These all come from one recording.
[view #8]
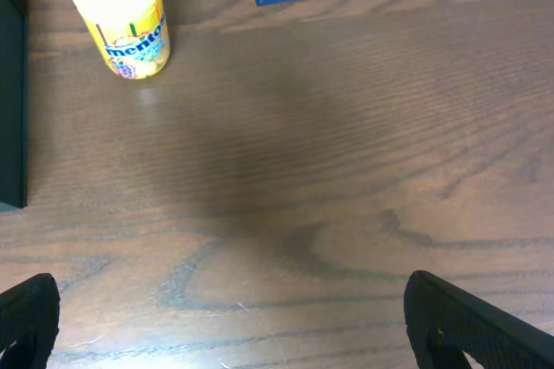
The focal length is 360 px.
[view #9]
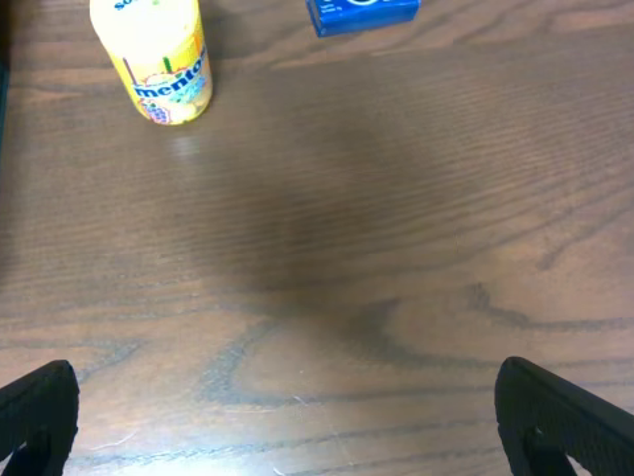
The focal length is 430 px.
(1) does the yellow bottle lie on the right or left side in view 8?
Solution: Left.
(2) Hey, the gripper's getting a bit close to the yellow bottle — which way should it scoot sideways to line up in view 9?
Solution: Left.
